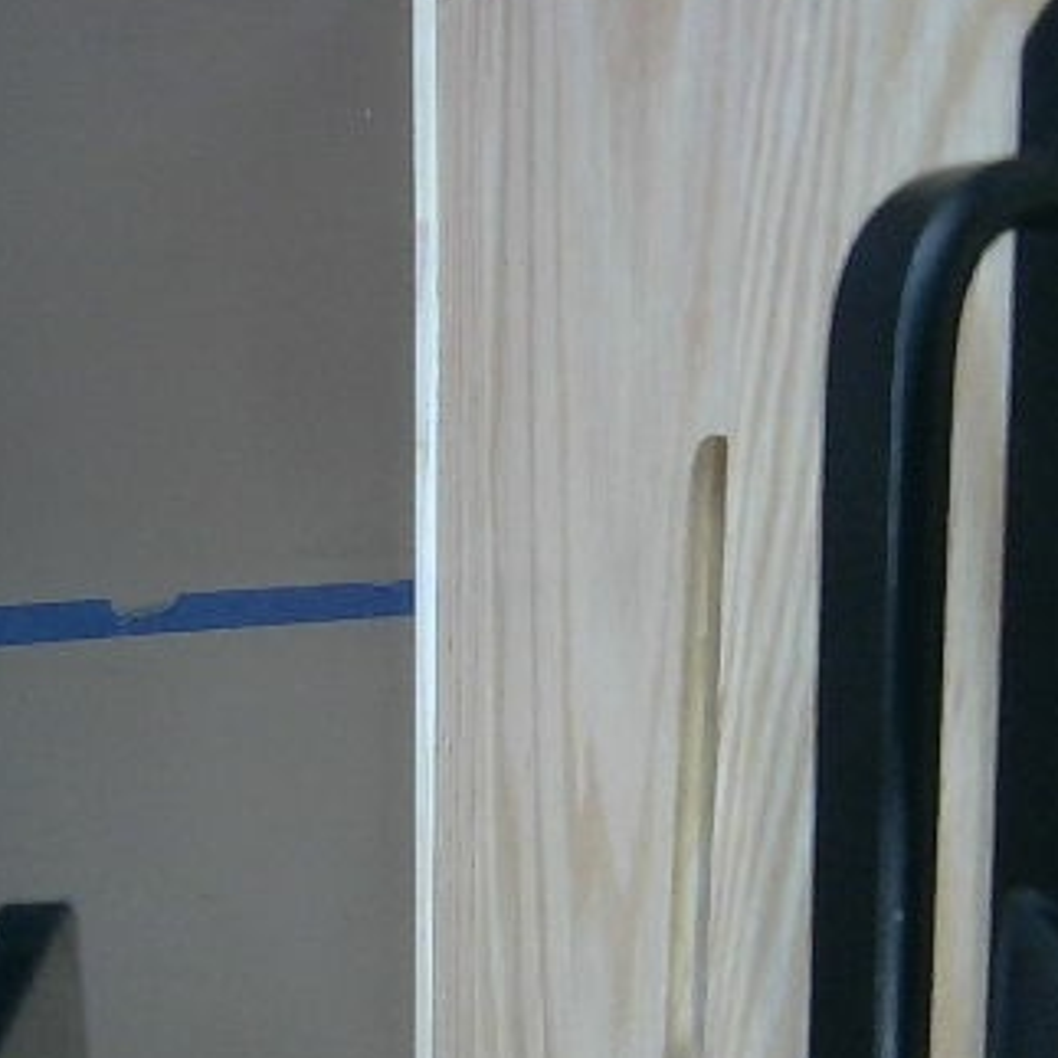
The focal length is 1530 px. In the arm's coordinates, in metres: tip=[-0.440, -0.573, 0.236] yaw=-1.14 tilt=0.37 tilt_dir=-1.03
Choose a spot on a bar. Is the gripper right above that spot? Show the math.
Bar: at (872, 781)
Where the gripper would land: (152, 585)
Gap right in the image ≈ 0.028 m
Gap up in the image ≈ 0.019 m (measured in the arm's xy plane; from this camera angle, the point appears below the landing spot)
Image right, in the arm's axes = (cos(yaw), sin(yaw)) = (cos(-1.14), sin(-1.14)) = (0.418, -0.909)
Image up, in the arm's axes = (-sin(yaw), cos(yaw)) = (0.909, 0.418)
Move = gap right × image right + gap up × image up = 0.028 × (0.418, -0.909) + 0.019 × (0.909, 0.418) = (0.029, -0.018) m
Goal = tip + move = (-0.440, -0.573) + (0.029, -0.018) = (-0.411, -0.591) m
Length of the move = √(0.029² + (-0.018)²) = 0.034 m
Lined up (within 0.02 m)? 0.034 ≥ 0.02, so no
